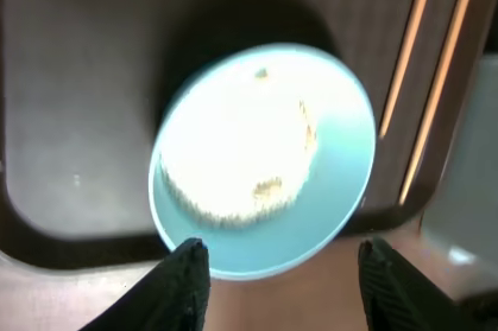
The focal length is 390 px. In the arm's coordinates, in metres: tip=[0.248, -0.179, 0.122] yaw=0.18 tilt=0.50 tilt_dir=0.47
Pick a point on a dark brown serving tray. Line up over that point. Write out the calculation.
Dark brown serving tray: at (42, 86)
Where the gripper would land: (166, 117)
Gap right in the image: about -0.054 m
Gap up in the image: about 0.023 m
Image right, in the arm's axes = (cos(yaw), sin(yaw)) = (cos(0.18), sin(0.18)) = (0.984, 0.179)
Image up, in the arm's axes = (-sin(yaw), cos(yaw)) = (-0.179, 0.984)
Move = gap right * image right + gap up * image up = -0.054 * (0.984, 0.179) + 0.023 * (-0.179, 0.984) = (-0.057, 0.013) m
New position = tip + move = (0.248, -0.179) + (-0.057, 0.013) = (0.191, -0.166) m
Length of the move = sqrt((-0.057)^2 + 0.013^2) = 0.058 m
Lined up before moving (within 0.02 m)? 0.058 >= 0.02, so no
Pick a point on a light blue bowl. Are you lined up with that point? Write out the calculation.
Light blue bowl: at (260, 158)
Where the gripper would land: (166, 117)
Gap right in the image: about 0.047 m
Gap up in the image: about -0.026 m
Image right, in the arm's axes = (cos(yaw), sin(yaw)) = (cos(0.18), sin(0.18)) = (0.984, 0.179)
Image up, in the arm's axes = (-sin(yaw), cos(yaw)) = (-0.179, 0.984)
Move = gap right * image right + gap up * image up = 0.047 * (0.984, 0.179) + (-0.026) * (-0.179, 0.984) = (0.051, -0.017) m
New position = tip + move = (0.248, -0.179) + (0.051, -0.017) = (0.299, -0.196) m
Length of the move = sqrt(0.051^2 + (-0.017)^2) = 0.054 m
Lined up (within 0.02 m)? 0.054 >= 0.02, so no
